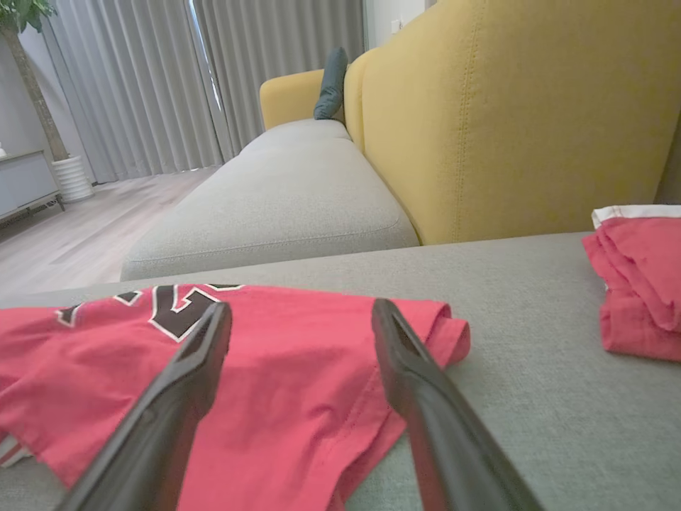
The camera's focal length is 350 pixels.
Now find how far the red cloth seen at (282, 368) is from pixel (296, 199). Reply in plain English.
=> Close to 54.6 cm.
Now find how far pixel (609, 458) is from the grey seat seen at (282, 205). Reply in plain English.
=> Close to 59.9 cm.
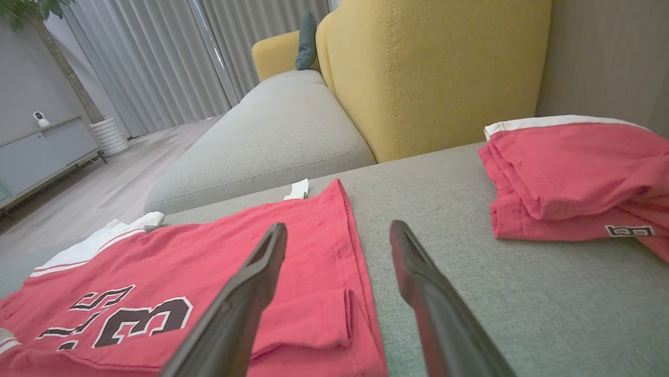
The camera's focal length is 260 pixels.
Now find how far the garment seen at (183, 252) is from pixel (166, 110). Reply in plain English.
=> Close to 407.8 cm.
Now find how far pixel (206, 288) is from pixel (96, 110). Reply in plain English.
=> Close to 388.3 cm.
